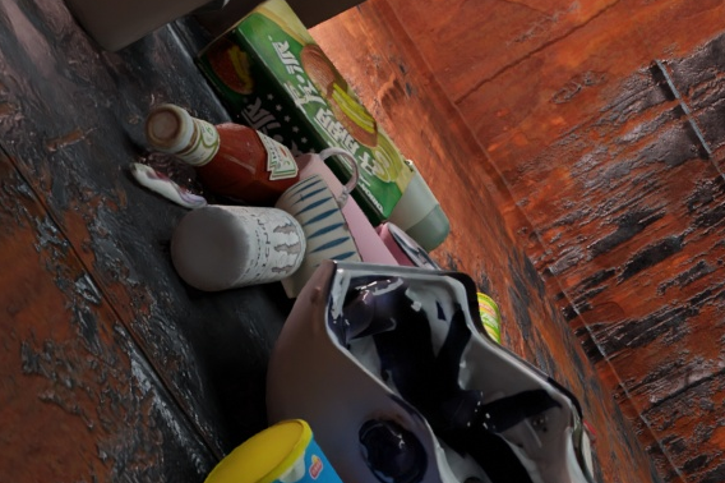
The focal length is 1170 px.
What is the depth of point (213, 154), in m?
0.89
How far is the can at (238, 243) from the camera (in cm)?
84.8
